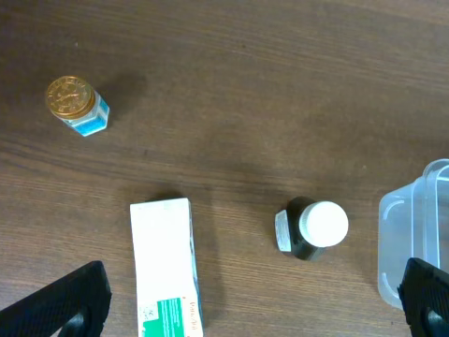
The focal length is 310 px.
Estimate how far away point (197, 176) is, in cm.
31.2
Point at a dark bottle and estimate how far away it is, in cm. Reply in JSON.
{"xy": [311, 223], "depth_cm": 20.1}
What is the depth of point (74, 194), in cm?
29.3
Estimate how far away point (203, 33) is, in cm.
35.8
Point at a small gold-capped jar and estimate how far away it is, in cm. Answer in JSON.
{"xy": [75, 102], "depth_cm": 26.6}
